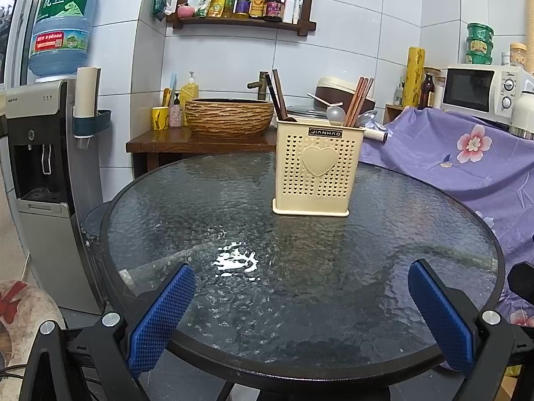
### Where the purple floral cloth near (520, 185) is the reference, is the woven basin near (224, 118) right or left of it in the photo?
Left.

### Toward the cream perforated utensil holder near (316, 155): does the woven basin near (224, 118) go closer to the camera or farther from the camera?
Closer.

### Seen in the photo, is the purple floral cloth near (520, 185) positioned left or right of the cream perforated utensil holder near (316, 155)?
Right.

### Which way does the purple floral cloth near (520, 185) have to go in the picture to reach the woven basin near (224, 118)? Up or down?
Up.

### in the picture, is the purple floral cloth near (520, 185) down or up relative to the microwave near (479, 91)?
Down.

